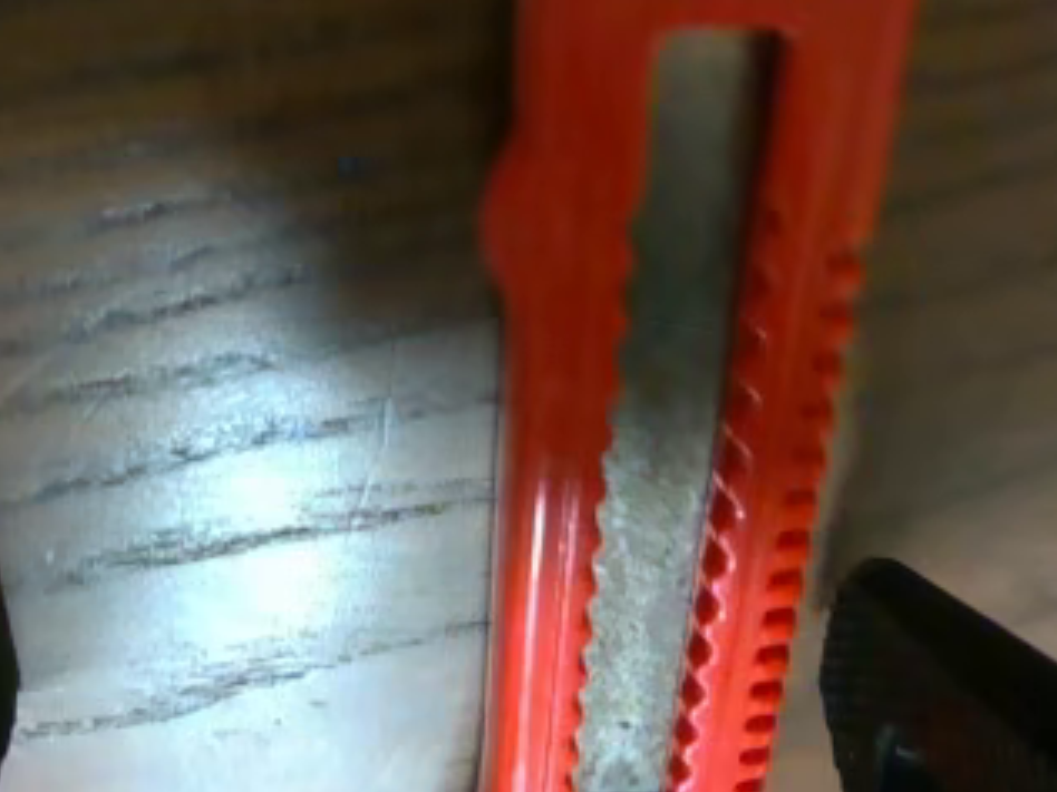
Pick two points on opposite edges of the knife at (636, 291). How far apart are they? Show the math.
Real span ≈ 2.7 cm
Edge pixels: (495, 275), (850, 316)
Apparent span = √((850 - 495)² + (316 - 275)²) = 357 px
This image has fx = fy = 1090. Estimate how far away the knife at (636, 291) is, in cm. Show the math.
Distance from the camera = focal length × real span / apparent span = 1090 × 2.7 / 357 = 8.2 cm
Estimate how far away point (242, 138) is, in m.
0.08
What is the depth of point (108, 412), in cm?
8.7
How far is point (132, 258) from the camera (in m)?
0.08
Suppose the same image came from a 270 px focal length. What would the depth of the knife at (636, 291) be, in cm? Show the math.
Distance from the camera = focal length × real span / apparent span = 270 × 2.7 / 357 = 2.0 cm
